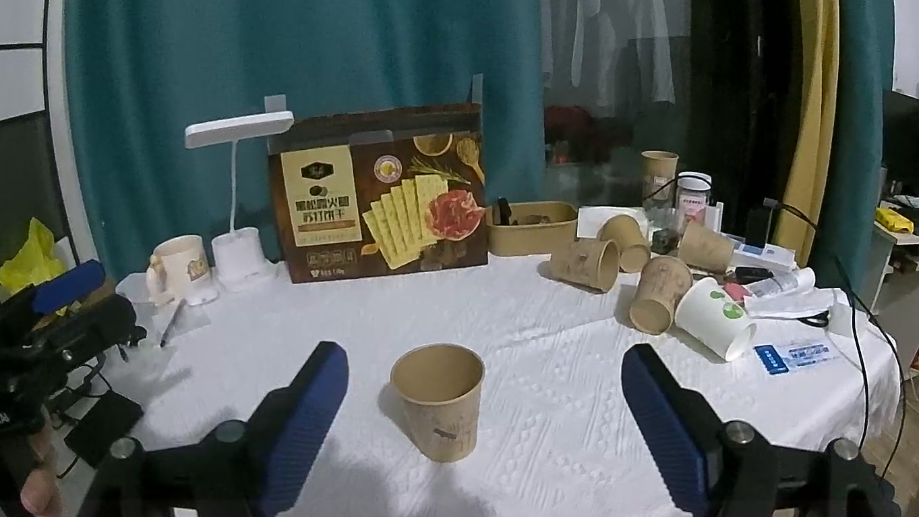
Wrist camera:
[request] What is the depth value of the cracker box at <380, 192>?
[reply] 61.0cm
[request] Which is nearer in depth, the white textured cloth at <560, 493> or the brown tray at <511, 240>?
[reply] The white textured cloth
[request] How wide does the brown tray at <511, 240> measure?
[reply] 15.0cm
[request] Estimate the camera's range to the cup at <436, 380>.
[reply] 34.2cm
